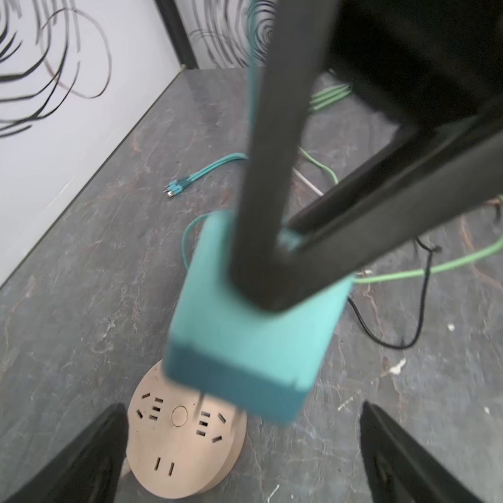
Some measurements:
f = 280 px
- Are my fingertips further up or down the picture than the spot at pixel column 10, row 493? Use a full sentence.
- In the picture, the fingertips appear further up.
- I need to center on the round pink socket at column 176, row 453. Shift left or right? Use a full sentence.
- To bring the tool in line with the round pink socket at column 176, row 453, nudge it left.
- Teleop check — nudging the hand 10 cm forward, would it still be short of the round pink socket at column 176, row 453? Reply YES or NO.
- NO
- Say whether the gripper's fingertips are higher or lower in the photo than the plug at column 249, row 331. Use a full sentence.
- The gripper's fingertips are lower in the photo.
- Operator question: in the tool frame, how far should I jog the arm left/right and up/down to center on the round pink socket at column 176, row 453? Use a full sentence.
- The sideways and vertical offset from the gripper's axis to the round pink socket at column 176, row 453 is 5.1 cm to the left and 13.9 cm down.
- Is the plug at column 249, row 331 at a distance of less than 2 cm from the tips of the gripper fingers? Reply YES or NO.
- NO
